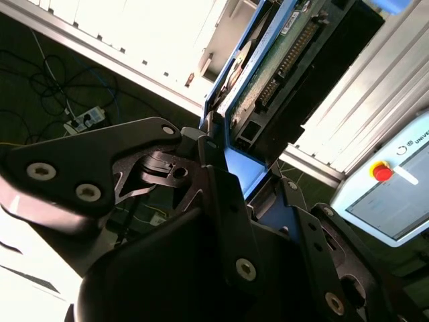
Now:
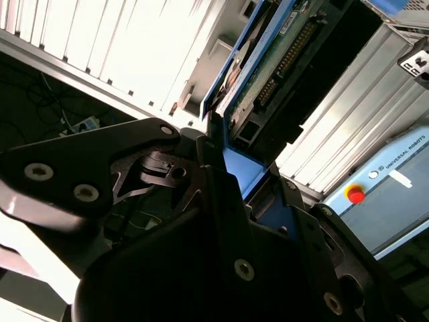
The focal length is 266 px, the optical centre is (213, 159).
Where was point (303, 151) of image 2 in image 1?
[324, 128]
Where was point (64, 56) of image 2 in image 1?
[75, 22]
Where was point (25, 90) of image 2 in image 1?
[29, 80]
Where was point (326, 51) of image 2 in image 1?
moved
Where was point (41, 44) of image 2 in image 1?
[50, 8]
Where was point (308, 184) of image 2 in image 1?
[328, 164]
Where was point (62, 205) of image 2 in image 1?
on the gripper
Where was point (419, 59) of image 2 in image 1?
out of view
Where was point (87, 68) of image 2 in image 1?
[99, 35]
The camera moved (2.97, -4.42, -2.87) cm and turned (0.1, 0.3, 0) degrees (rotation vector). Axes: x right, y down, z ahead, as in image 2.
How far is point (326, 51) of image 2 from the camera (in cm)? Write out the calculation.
In image 1: it moved, so can't triangulate
Depth by eye ≈ 11.0 cm
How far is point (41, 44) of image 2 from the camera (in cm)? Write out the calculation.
In image 1: (50, 8)
Lens distortion: small
Corrected for the turn = (50, 8) rotated by (-0.1, -0.3, 0) degrees = (48, 8)
Disparity in y = 8 - 44 = -36 px
Pixels from centre = 8 - 159 = -151 px
Depth = (focal length × move down - pixels from centre × move ahead) / disparity = (266 × (-4.42) - (-151) × (-2.87)) / (-36) = (-1175.72 - 433.37) / (-36) = -1609.09 / (-36) = 44.7 cm
